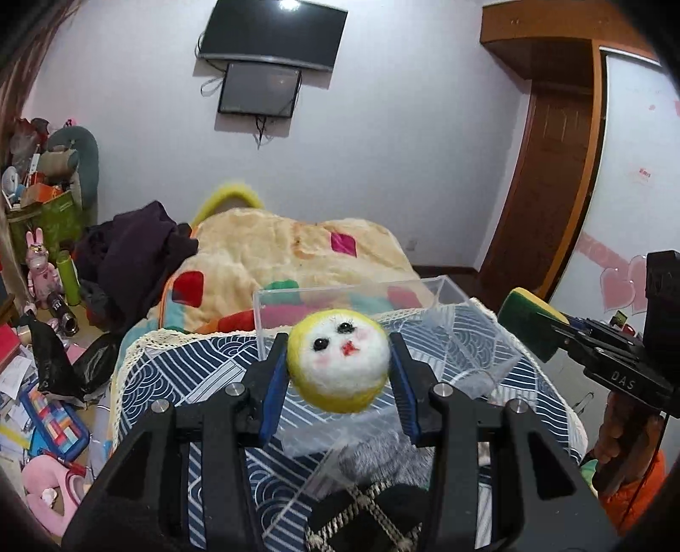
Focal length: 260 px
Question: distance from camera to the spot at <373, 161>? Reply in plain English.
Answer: Approximately 1529 millimeters.

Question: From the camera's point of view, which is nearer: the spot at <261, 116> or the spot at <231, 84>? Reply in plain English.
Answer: The spot at <231, 84> sits closer.

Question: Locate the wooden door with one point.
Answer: <548, 183>

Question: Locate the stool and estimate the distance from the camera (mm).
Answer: The camera can't see the stool from here.

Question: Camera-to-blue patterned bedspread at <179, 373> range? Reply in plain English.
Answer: Somewhere near 238 millimeters.

